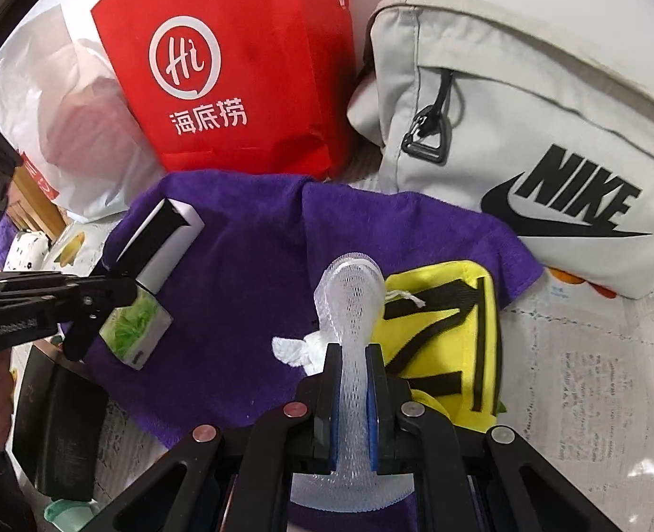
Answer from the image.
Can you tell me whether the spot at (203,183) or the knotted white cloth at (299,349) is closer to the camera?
The knotted white cloth at (299,349)
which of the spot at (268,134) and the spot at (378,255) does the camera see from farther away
The spot at (268,134)
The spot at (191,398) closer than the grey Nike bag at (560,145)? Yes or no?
No
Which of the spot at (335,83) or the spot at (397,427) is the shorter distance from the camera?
The spot at (397,427)
